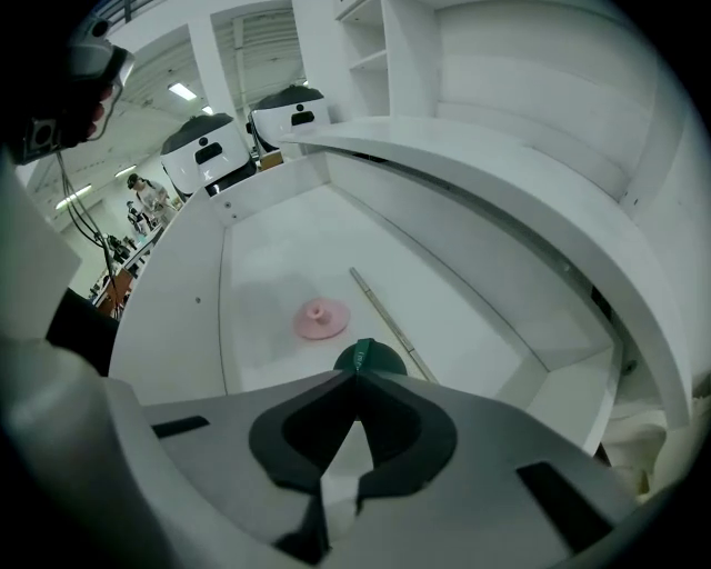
1. depth from camera for the open white wooden drawer located at (267,250)
[millimeters]
It's roughly 252 mm from the lens.
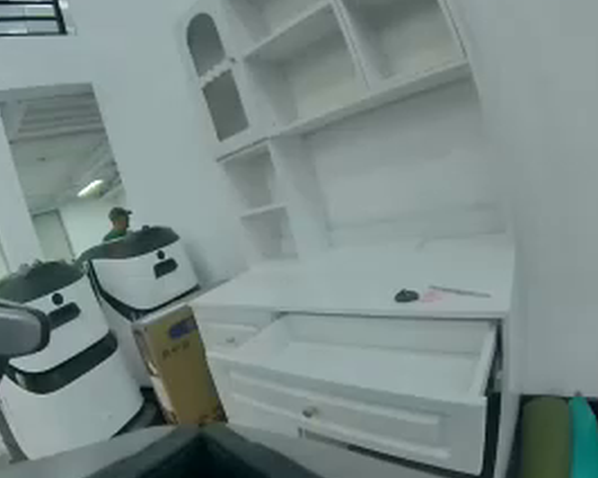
2. depth from camera for pixel (452,258)
[millimeters]
It's roughly 1000 mm from the lens.
